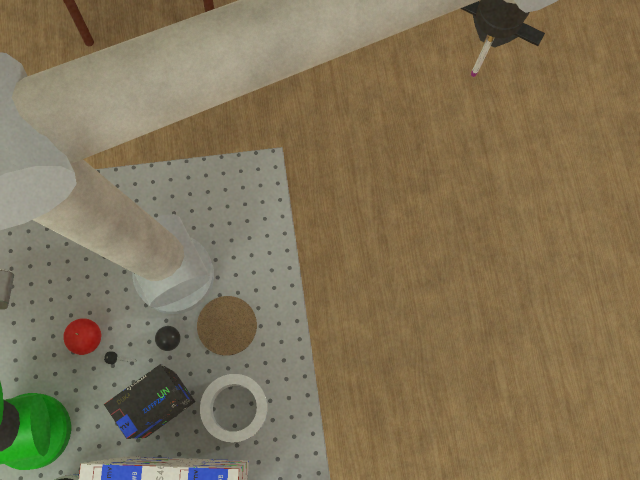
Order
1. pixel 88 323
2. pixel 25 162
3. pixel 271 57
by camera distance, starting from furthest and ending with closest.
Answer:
pixel 88 323
pixel 271 57
pixel 25 162

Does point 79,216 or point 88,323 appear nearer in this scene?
point 79,216

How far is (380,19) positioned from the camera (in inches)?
27.06

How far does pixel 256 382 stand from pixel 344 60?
1.333m

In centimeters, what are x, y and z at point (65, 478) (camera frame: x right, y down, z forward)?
(-38.6, 36.2, 110.5)

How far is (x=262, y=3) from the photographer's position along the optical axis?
65.3 cm

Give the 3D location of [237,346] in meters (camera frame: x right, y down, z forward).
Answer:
(-0.143, 0.185, 1.262)

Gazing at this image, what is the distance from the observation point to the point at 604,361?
206.0cm

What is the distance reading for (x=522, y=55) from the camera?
2297mm

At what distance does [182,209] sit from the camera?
132.4 centimetres

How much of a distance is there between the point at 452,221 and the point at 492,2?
131.0 centimetres

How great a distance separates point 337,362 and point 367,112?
761 millimetres

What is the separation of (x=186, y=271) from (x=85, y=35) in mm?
1323

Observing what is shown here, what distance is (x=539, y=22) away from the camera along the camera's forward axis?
2330mm

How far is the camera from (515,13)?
0.869m

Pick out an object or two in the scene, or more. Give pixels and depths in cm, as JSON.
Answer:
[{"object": "coaster", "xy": [226, 325], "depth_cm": 127.0}]

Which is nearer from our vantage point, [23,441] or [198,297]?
[23,441]

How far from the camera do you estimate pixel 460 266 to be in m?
2.110
